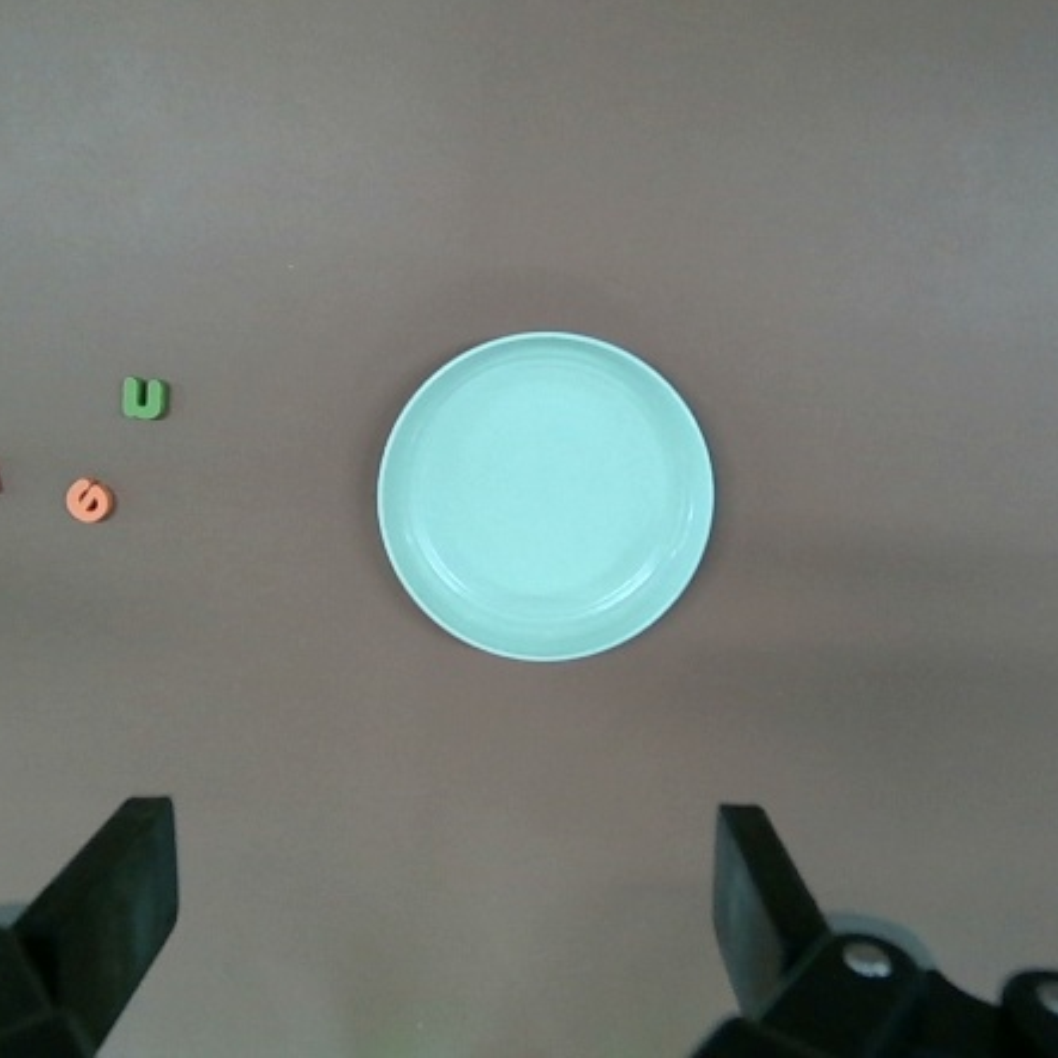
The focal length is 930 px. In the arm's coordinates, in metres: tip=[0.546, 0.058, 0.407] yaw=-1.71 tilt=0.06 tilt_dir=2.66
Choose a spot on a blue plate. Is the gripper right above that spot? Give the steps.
Blue plate: at (548, 486)
Going straight down, the gripper lands at: (502, 474)
Error right in the image ≈ 0.028 m
Error up in the image ≈ -0.007 m
Image right, in the arm's axes = (cos(yaw), sin(yaw)) = (cos(-1.71), sin(-1.71)) = (-0.139, -0.990)
Image up, in the arm's axes = (-sin(yaw), cos(yaw)) = (0.990, -0.139)
Move = error right · image right + error up · image up = 0.028 · (-0.139, -0.990) + (-0.007) · (0.990, -0.139) = (-0.011, -0.027) m
Target = tip + move = (0.546, 0.058) + (-0.011, -0.027) = (0.535, 0.031) m
Distance to move = √((-0.011)² + (-0.027)²) = 0.029 m
Lined up (within 0.02 m)? 0.029 ≥ 0.02, so no
